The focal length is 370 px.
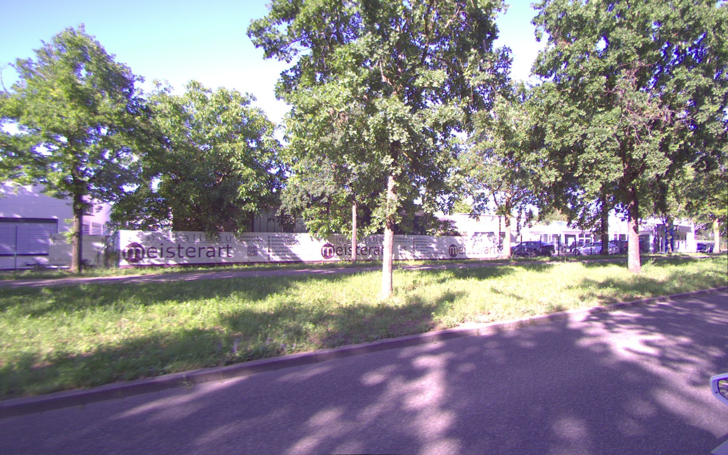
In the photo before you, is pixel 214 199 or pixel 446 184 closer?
pixel 446 184

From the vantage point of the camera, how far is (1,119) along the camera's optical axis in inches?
537

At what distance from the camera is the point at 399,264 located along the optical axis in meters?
15.2

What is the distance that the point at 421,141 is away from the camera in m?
8.02

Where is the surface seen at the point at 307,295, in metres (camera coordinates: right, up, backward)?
(-1.36, -1.43, -8.57)

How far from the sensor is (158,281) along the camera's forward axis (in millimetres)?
10421

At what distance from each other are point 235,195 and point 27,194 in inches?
449

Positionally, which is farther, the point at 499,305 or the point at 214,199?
the point at 214,199

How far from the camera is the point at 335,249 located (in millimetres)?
22750

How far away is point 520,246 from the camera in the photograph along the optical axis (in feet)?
116

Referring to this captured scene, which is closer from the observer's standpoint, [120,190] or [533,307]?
[533,307]

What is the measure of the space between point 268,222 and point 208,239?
6803 mm

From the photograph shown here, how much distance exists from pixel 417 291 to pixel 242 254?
13.4m

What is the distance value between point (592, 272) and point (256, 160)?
696 inches

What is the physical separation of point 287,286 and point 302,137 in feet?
11.9

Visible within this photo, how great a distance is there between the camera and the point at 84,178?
14.0 meters

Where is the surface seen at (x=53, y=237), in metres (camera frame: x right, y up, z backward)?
(-14.74, -0.33, -17.54)

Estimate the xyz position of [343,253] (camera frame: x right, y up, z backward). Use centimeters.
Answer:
(-145, -135, -2297)

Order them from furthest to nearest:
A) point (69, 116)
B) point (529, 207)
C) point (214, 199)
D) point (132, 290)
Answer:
point (529, 207), point (214, 199), point (69, 116), point (132, 290)

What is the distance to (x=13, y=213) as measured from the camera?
19.4 m

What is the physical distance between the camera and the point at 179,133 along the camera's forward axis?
64.7ft

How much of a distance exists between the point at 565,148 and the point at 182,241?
19619 millimetres

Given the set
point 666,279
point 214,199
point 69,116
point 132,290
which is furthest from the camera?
point 214,199
